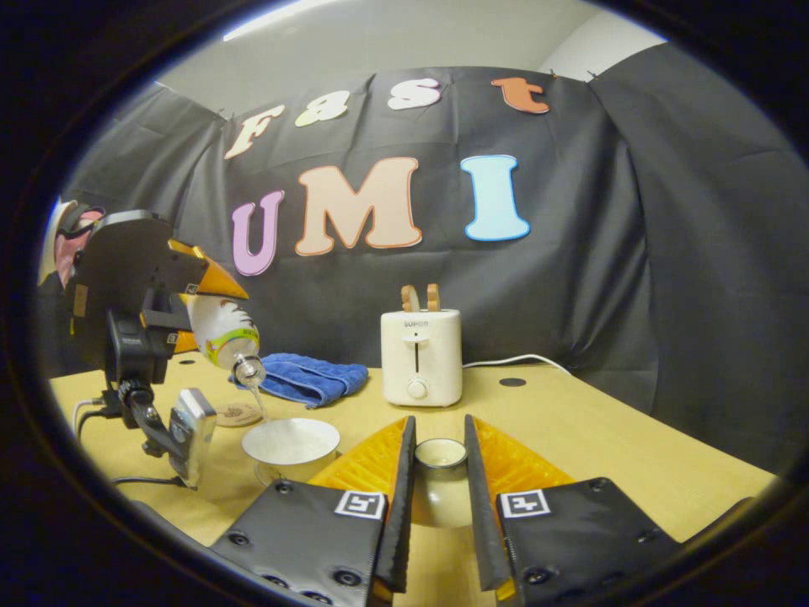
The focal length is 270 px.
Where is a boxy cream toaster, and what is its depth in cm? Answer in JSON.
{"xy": [418, 331], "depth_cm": 40.0}
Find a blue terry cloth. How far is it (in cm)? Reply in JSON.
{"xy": [305, 380], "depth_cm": 42.1}
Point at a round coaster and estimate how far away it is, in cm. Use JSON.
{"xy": [238, 414], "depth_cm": 29.1}
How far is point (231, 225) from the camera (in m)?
0.704
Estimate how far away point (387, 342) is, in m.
0.412
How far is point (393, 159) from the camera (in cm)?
68.3
